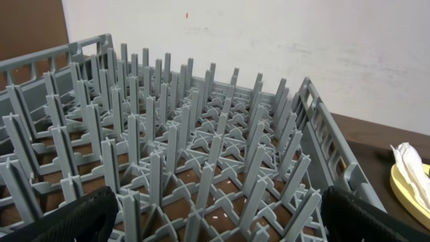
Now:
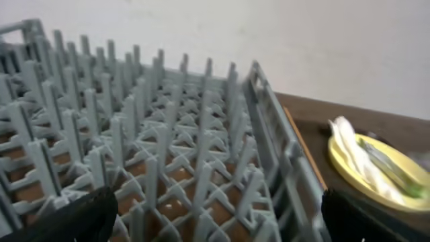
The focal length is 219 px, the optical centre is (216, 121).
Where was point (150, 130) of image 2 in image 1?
[199, 140]
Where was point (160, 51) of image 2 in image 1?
[213, 65]
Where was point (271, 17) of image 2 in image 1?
[327, 33]
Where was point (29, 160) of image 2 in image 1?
[95, 157]
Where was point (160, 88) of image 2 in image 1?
[210, 100]
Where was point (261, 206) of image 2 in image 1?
[311, 231]
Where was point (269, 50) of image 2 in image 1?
[321, 67]
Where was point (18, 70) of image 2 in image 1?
[91, 78]
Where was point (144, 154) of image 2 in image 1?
[194, 162]
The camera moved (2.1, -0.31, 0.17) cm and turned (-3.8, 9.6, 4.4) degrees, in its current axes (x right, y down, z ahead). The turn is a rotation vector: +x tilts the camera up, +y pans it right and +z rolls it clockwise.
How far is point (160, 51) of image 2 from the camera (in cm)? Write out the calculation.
Match in image 1: (213, 65)
Lens distortion: small
With the camera's turn undone = (213, 65) rotated by (3.8, -9.6, -4.4) degrees = (170, 50)
Parallax in x = 170 − 160 = 10 px
Pixels from centre = 170 − 216 = -46 px
Depth = (focal length × move right − pixels from centre × move ahead) / parallax = (219 × 2.1 − (-46) × 0.17) / 10 = (459.9 − (-7.82)) / 10 = 467.72 / 10 = 46.8 cm
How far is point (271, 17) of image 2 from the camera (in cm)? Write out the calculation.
Match in image 1: (327, 33)
Lens distortion: small
With the camera's turn undone = (327, 33) rotated by (3.8, -9.6, -4.4) degrees = (279, 15)
Parallax in x = 279 − 271 = 8 px, too small to triangulate
Estimated depth ≈ 52.2 cm
